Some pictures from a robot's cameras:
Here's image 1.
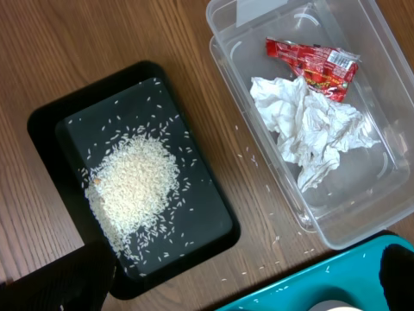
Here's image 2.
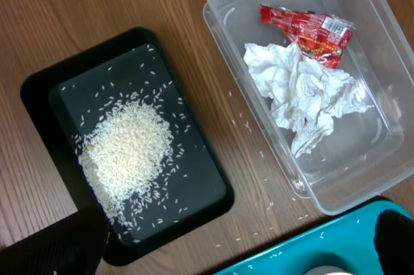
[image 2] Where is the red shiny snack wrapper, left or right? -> right
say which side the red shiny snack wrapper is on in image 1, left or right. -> right
